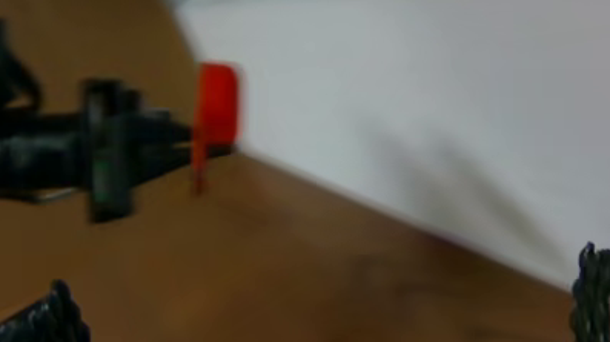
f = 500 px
Where along the depth axis is the spot at pixel (x=415, y=316), counting from the camera, in millimeters? Answer: 592 millimeters
How much distance separates the camera from the spot at pixel (x=8, y=17), in millimeters? Answer: 836 millimeters
Depth to the spot at pixel (x=497, y=213), please. [millimeters] Answer: 563 millimeters
What's the distance from my viewpoint to the spot at pixel (x=62, y=152), in millimeters? Answer: 342 millimeters
What's the length of the vector from the spot at pixel (x=62, y=152) to the spot at pixel (x=308, y=177), in millimeters? Answer: 619 millimeters
Between the spot at pixel (x=8, y=17) and the spot at pixel (x=497, y=213), how far is it, in millimeters? Answer: 833 millimeters
